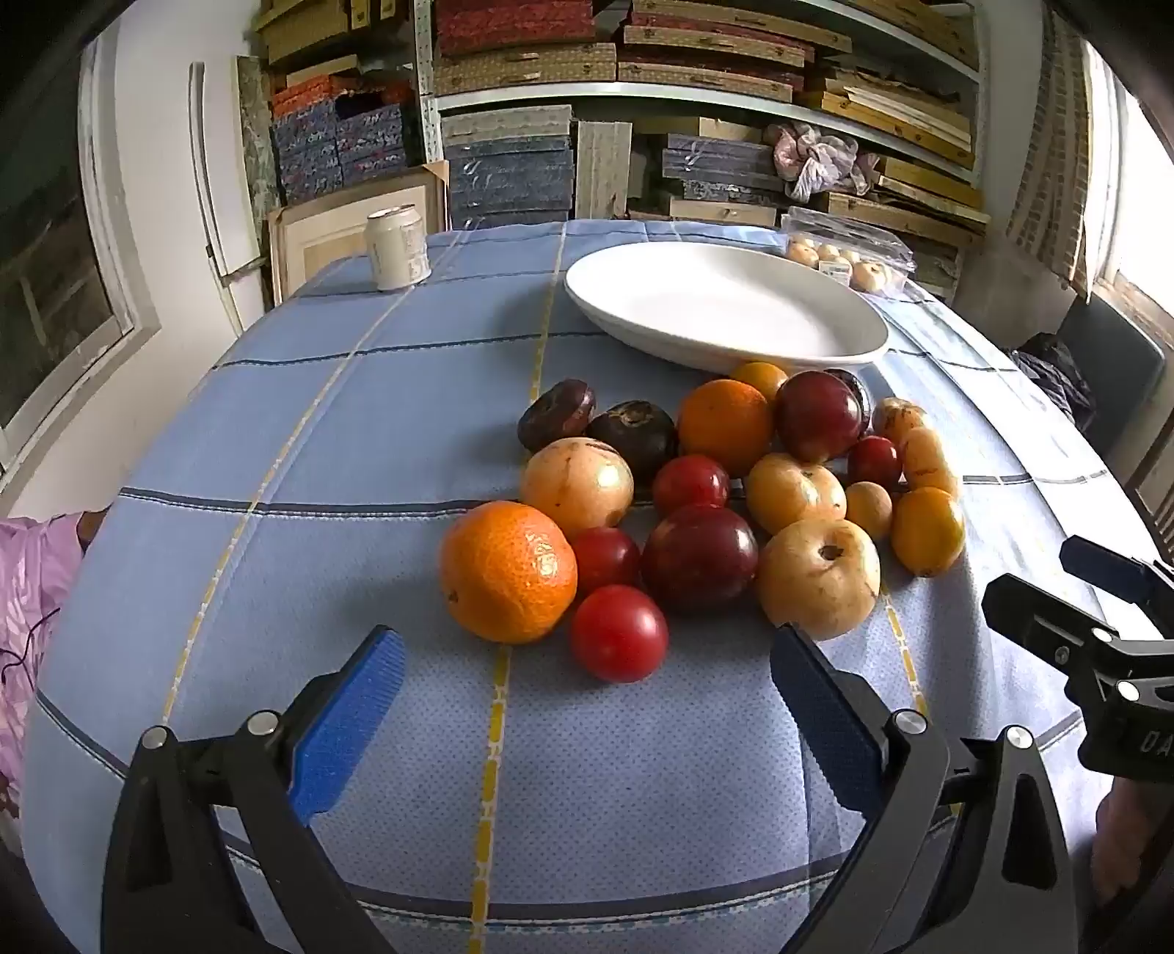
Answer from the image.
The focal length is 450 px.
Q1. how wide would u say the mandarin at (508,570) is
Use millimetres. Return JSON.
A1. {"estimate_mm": 44}

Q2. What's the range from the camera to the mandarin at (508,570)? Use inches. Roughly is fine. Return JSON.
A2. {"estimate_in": 5}

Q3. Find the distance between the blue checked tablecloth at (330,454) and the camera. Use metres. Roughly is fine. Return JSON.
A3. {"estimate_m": 0.23}

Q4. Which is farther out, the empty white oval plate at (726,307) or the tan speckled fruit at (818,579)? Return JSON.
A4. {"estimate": "empty white oval plate"}

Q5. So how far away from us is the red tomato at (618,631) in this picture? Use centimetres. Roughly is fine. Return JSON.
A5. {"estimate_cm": 13}

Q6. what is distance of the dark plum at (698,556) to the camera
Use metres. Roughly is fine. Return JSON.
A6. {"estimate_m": 0.14}

